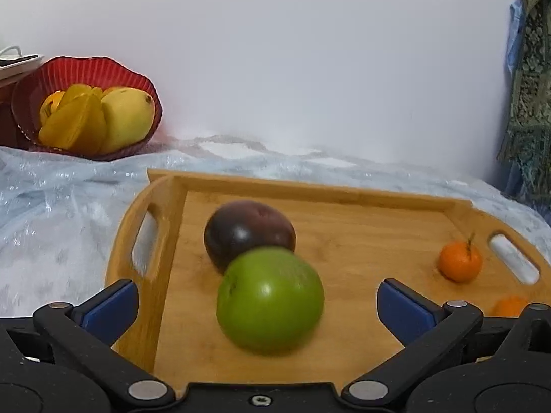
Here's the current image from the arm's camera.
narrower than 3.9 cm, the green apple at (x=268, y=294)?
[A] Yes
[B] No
[B]
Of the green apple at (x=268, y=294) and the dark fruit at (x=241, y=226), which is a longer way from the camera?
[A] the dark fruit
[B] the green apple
[A]
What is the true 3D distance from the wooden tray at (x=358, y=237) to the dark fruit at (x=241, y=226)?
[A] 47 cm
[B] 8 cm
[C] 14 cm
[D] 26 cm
[C]
